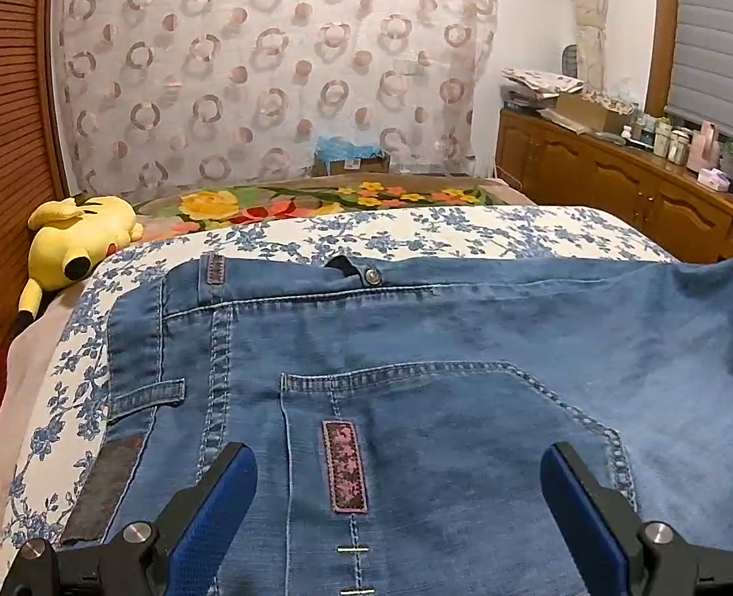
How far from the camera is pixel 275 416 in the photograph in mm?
187

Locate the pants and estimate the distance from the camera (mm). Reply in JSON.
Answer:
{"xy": [409, 430], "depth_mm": 185}

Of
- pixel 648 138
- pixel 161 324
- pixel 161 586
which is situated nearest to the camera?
pixel 161 586

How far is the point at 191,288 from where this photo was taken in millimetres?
234

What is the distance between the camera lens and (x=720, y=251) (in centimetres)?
99.6

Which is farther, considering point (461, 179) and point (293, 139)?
point (293, 139)

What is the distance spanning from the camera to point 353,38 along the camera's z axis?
173.2 cm

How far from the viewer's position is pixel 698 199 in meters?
1.055

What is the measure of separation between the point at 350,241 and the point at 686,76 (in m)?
2.047

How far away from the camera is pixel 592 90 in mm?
1736

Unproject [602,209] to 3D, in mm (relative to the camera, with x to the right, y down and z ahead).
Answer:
(993, -404, 1525)

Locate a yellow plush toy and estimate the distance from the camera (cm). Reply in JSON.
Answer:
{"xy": [79, 233], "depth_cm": 75.4}

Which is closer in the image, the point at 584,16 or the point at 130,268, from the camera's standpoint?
the point at 130,268

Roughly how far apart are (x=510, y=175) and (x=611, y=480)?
222.8cm

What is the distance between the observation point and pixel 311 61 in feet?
5.746

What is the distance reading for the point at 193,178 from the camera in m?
1.887

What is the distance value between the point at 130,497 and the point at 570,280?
31.2 centimetres

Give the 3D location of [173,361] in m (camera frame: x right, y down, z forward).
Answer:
(-0.108, 0.033, 0.210)

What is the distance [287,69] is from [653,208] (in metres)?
1.703
